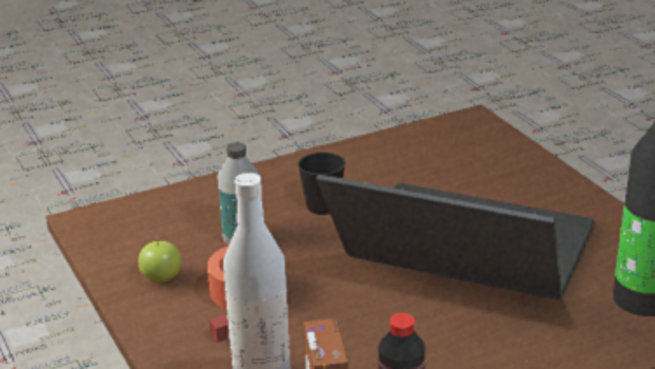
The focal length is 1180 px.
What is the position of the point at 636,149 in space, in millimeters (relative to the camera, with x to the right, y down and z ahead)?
(411, -46, 1572)

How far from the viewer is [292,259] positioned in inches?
71.12

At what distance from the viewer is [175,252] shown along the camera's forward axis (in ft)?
5.724

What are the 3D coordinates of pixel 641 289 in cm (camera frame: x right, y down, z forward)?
(43.8, 14.6, 163.3)

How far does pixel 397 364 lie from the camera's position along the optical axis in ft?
4.710

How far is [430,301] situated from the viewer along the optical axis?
1.699m

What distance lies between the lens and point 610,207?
191.7 cm

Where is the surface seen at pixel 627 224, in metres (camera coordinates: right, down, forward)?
(0.412, 0.055, 1.611)

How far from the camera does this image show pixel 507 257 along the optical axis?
1641 millimetres

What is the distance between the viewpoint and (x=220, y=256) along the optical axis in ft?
5.682

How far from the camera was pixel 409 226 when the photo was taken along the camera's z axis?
166.2 cm

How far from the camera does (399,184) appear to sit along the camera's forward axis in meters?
1.977
